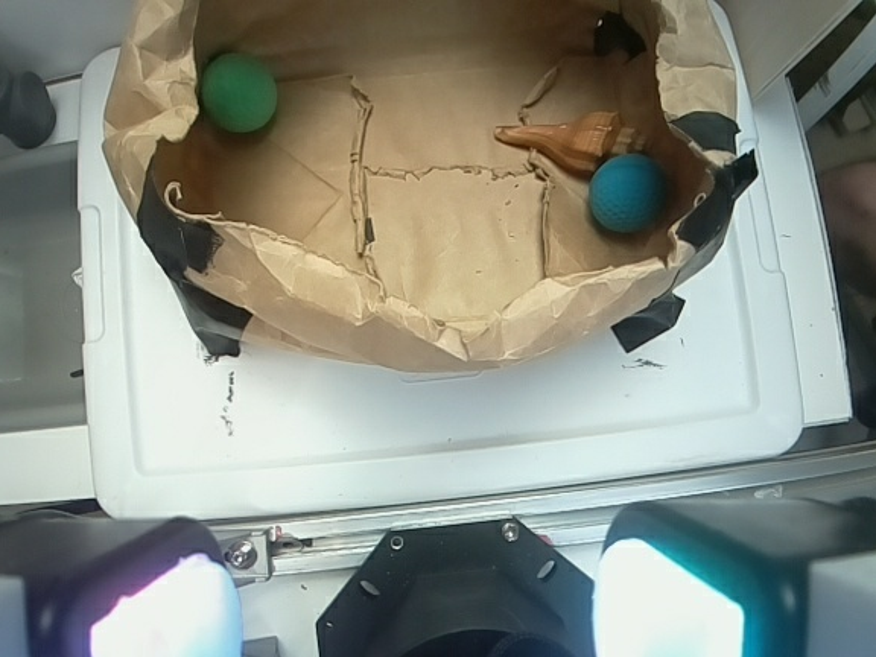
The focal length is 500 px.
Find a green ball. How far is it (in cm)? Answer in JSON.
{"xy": [238, 92], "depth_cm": 26.1}
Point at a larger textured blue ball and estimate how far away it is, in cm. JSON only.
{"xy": [628, 192], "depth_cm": 25.3}
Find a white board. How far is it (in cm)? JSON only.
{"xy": [394, 428], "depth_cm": 27.8}
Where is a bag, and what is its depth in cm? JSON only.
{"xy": [438, 326], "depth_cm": 15.4}
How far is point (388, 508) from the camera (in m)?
0.28
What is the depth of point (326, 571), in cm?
27.5
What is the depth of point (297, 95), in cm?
29.2
